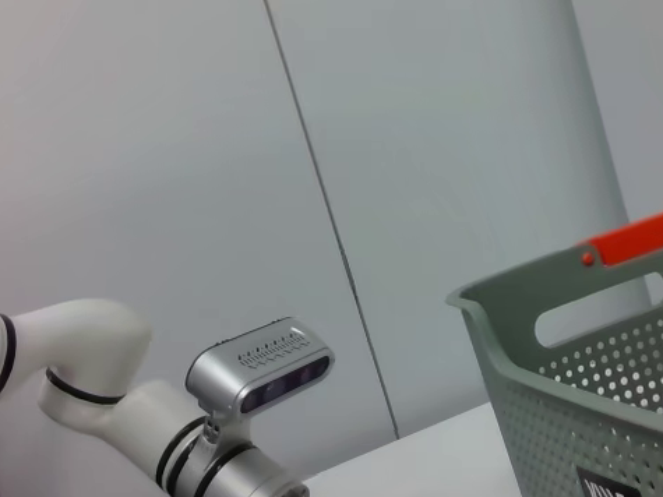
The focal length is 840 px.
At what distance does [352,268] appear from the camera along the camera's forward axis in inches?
36.68

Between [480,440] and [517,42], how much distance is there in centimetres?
44.5

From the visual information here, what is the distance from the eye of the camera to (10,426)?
0.86 metres

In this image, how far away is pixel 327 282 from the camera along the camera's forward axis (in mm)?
926

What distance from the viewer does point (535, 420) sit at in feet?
1.56

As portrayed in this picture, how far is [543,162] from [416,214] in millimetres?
165

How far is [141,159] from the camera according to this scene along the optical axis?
2.872 ft

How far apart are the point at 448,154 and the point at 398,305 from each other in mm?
179

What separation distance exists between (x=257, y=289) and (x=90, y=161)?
0.21 m

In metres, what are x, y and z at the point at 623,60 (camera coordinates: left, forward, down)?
(-0.298, 0.850, -0.192)

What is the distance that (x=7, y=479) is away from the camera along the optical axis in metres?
0.87

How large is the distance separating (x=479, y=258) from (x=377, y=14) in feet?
0.97

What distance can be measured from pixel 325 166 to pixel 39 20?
31.7cm

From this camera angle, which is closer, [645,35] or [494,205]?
[645,35]

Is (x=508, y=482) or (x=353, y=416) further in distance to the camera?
(x=353, y=416)

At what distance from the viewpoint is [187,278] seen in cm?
89.3

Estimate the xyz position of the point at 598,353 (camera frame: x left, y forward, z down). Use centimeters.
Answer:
(-19.6, 61.5, 7.8)

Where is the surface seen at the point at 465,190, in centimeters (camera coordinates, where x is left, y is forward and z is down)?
(-15.2, 95.3, -6.6)

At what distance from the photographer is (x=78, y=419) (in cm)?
58.4

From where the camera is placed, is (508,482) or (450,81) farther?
(450,81)

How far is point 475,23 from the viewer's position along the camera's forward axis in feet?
3.08
